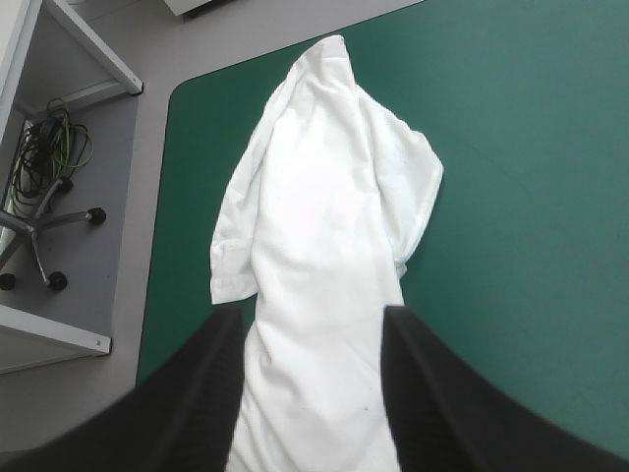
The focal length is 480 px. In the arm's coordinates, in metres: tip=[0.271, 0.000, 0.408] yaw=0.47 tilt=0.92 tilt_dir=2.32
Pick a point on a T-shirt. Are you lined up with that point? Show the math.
T-shirt: pixel (324, 217)
Spot straight below the gripper: (456, 437)
Error right in the picture ≈ -0.092 m
Error up in the picture ≈ 0.203 m
Picture right, in the arm's axes = (cos(yaw), sin(yaw)) = (cos(0.47), sin(0.47)) = (0.892, 0.453)
Picture up, in the arm's axes = (-sin(yaw), cos(yaw)) = (-0.453, 0.892)
Move = error right * picture right + error up * picture up = -0.092 * (0.892, 0.453) + 0.203 * (-0.453, 0.892) = (-0.174, 0.139) m
Goal = tip + move = (0.271, 0.000) + (-0.174, 0.139) = (0.097, 0.139) m
Length of the move = sqrt((-0.174)^2 + 0.139^2) = 0.223 m
Lined up (within 0.02 m)? 0.223 >= 0.02, so no
